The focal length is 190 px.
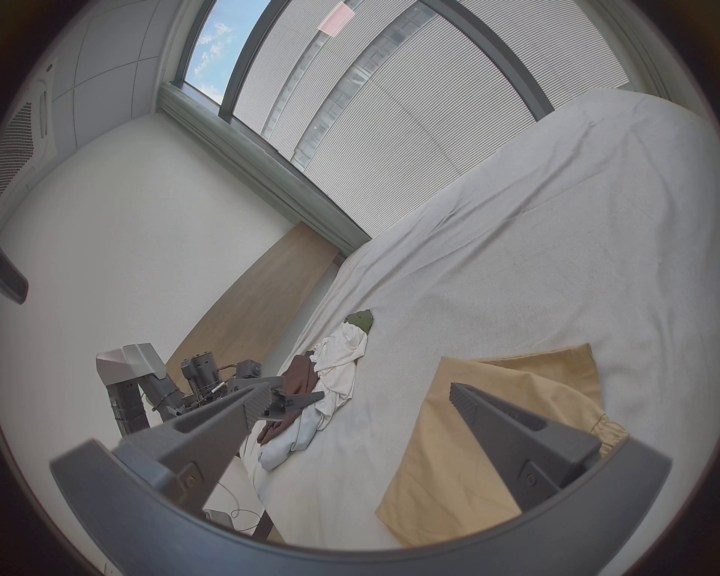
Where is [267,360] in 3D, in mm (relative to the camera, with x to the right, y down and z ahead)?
(-488, 379, 942)

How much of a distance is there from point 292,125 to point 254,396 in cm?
158.3

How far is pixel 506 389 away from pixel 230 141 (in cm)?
183.1

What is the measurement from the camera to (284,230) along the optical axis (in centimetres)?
136.8

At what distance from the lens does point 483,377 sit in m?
0.20

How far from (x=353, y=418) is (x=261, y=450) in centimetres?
32.6

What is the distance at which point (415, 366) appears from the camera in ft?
1.12

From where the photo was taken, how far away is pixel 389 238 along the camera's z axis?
3.363ft

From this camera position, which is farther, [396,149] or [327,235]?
[327,235]

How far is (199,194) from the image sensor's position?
1022mm

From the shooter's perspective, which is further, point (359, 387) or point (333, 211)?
point (333, 211)

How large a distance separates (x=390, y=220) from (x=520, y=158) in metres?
0.92

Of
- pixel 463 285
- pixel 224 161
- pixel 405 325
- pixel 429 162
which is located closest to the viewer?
pixel 463 285

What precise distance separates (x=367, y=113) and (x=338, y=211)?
2.226ft

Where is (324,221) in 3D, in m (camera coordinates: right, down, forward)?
(-0.259, -0.494, 1.367)

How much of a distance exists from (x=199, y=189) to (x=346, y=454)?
5.472ft

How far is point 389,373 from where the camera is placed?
38.1 cm

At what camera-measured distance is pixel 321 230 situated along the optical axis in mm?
1437

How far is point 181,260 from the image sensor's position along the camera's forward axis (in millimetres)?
841

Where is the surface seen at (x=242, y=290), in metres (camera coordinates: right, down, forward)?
(-0.659, 0.009, 0.998)

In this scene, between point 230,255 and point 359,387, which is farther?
point 230,255

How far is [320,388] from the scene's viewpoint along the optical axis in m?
0.47

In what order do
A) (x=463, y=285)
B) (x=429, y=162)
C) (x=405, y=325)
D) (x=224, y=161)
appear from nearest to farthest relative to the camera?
1. (x=463, y=285)
2. (x=405, y=325)
3. (x=429, y=162)
4. (x=224, y=161)
